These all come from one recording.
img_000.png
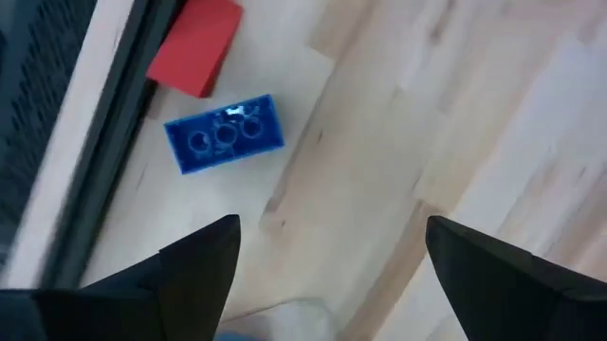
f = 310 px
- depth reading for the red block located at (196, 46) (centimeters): 16
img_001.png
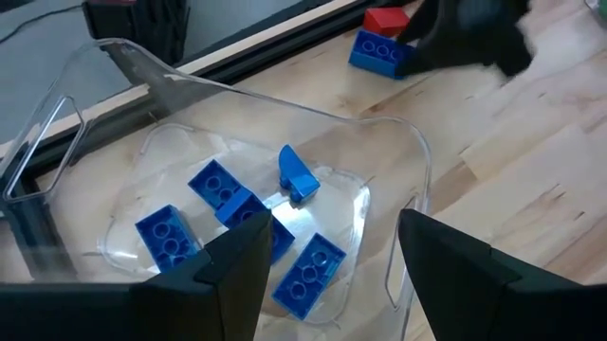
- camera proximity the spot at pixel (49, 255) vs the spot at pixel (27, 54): spot at pixel (49, 255)
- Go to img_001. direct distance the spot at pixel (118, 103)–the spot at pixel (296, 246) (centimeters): 22
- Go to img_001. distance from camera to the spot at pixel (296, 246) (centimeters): 28
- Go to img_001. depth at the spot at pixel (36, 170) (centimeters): 27
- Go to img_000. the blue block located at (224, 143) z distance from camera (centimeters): 18
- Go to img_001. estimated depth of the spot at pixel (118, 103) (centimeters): 29
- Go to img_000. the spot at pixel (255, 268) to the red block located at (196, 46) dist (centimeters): 15
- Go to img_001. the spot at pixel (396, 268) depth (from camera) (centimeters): 29
